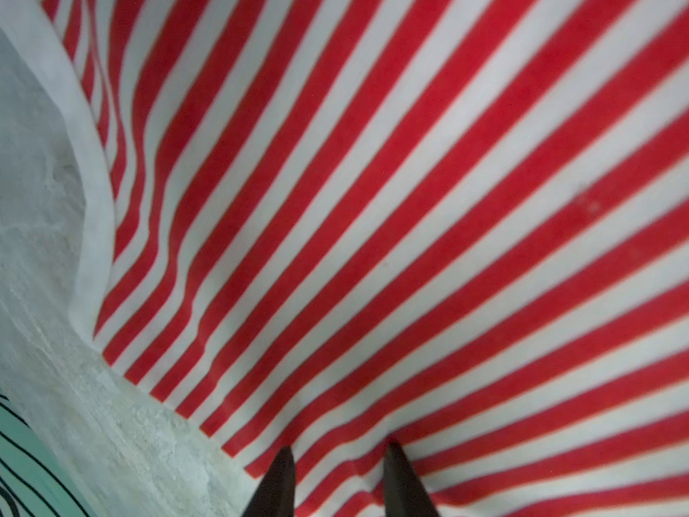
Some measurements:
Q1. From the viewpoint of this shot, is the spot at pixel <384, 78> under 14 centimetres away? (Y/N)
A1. Y

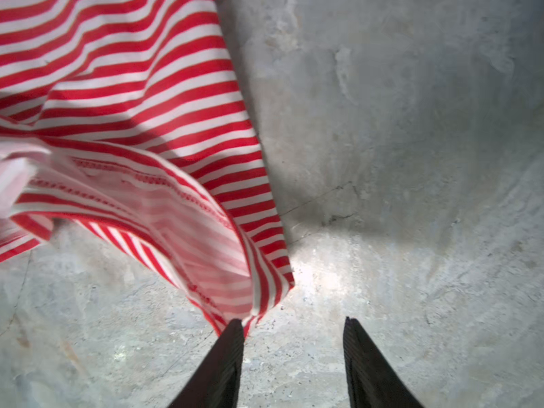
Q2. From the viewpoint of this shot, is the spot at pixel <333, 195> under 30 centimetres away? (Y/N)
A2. Y

